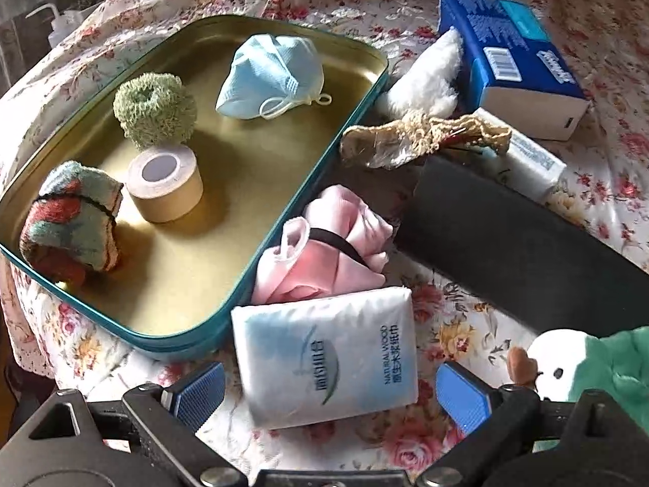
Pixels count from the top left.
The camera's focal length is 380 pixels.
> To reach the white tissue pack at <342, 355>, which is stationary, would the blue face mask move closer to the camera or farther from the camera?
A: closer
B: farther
A
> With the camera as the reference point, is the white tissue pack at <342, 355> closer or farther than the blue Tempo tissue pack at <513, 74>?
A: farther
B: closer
B
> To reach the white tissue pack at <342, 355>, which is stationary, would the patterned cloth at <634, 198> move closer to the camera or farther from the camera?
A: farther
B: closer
B
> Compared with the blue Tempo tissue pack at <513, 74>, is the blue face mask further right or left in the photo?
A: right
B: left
B
